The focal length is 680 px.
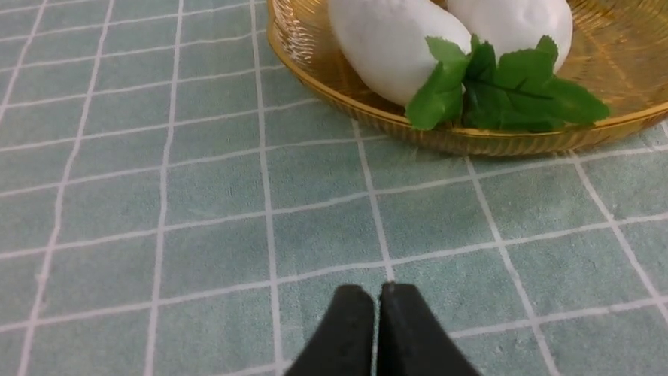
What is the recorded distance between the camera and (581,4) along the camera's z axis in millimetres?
406

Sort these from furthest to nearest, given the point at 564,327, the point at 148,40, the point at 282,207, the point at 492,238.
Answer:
the point at 148,40
the point at 282,207
the point at 492,238
the point at 564,327

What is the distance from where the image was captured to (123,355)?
26.1 cm

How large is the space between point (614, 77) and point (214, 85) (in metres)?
0.218

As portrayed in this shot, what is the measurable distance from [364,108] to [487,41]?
0.200ft

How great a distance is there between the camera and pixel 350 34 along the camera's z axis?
1.092 feet

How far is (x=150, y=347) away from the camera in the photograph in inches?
10.32

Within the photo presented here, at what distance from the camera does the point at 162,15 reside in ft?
1.474

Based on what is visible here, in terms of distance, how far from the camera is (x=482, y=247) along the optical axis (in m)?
0.279

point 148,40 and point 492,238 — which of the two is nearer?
point 492,238

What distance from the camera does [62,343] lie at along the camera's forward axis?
10.56 inches

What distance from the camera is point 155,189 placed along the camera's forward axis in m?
0.326

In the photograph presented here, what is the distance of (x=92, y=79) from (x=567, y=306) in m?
0.292

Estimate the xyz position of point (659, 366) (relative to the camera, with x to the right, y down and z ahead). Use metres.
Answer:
(0.112, 0.062, 0.233)

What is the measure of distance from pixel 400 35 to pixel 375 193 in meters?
0.073

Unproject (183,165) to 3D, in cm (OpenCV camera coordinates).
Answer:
(-7.4, -1.1, 33.7)

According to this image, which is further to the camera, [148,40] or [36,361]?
[148,40]

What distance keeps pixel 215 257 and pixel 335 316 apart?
0.195 meters

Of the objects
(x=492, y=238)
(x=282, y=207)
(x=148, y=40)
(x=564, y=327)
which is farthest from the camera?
(x=148, y=40)

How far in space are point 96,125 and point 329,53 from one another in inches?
5.18

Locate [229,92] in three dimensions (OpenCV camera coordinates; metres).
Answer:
(-0.058, -0.053, 0.379)

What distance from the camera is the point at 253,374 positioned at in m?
0.249

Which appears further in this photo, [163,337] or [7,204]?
[7,204]
